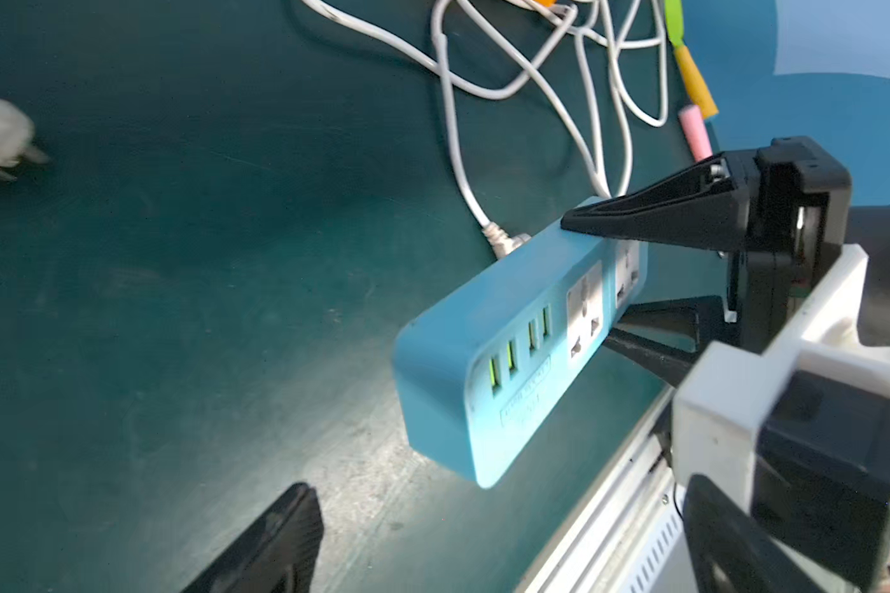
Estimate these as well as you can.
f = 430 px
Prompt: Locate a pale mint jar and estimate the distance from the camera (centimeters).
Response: No pale mint jar visible

